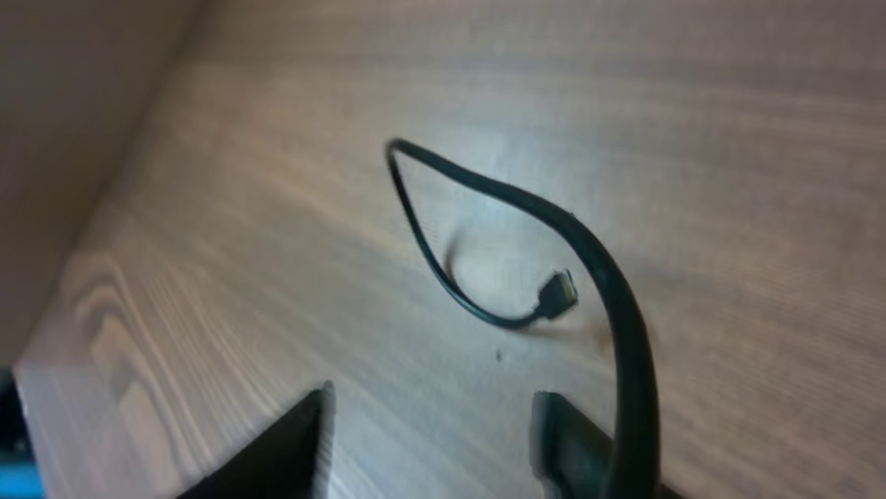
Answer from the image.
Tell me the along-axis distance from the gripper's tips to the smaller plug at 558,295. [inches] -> 5.1
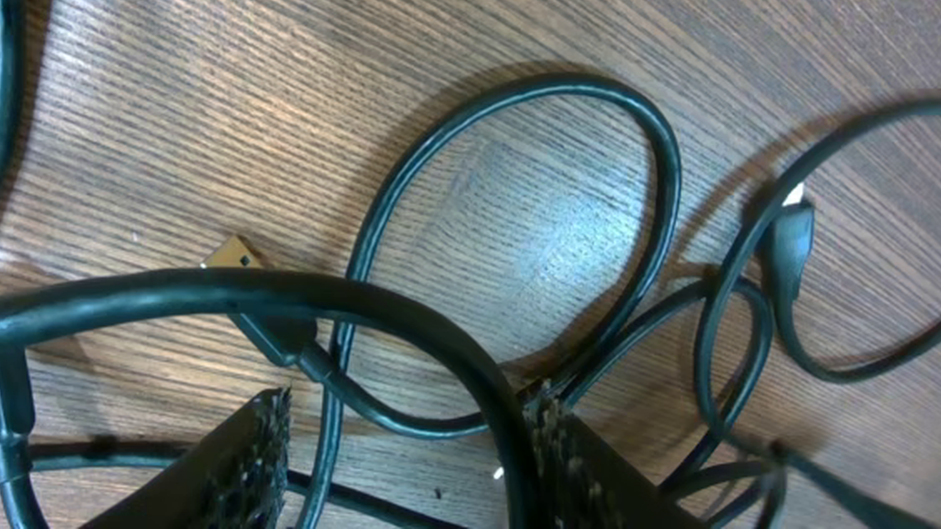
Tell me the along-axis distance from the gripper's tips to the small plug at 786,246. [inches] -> 3.6
